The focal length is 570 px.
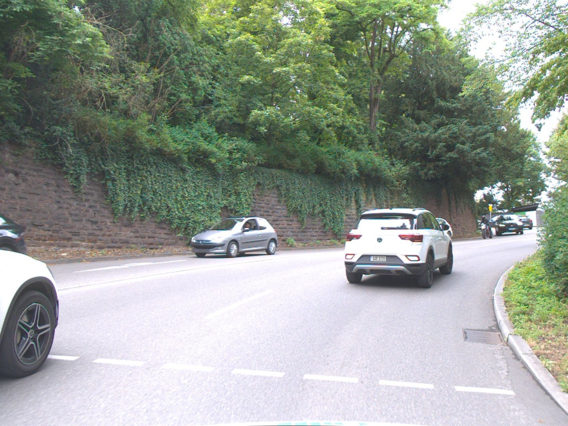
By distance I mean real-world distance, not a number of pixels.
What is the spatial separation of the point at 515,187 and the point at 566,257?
7454cm

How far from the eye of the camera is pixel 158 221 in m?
22.6

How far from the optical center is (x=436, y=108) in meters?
38.5

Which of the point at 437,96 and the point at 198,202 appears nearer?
the point at 198,202

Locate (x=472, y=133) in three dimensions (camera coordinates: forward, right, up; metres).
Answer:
(36.87, 12.19, 4.91)

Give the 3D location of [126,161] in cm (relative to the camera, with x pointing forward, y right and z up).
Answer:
(2141, -587, 182)

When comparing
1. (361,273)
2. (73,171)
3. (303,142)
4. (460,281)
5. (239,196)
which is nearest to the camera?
(361,273)

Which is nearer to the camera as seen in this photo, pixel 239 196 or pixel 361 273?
pixel 361 273

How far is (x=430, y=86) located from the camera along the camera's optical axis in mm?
36753

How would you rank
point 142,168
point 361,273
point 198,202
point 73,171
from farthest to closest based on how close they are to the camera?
point 198,202 → point 142,168 → point 73,171 → point 361,273

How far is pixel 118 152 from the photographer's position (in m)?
21.3

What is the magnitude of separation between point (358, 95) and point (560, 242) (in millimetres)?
29287

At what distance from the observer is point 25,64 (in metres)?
18.0

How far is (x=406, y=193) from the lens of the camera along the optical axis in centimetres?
3750

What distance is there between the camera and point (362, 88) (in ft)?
113

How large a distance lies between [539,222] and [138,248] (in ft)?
48.8

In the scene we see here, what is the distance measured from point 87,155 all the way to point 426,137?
22693mm

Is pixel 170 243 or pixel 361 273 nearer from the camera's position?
pixel 361 273

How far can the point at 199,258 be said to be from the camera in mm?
18942

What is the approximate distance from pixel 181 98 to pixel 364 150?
1405 cm

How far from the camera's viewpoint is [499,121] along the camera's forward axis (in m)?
40.0

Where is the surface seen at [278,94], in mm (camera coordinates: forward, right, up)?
(33439, -348, 6578)

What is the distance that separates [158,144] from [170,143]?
711 mm
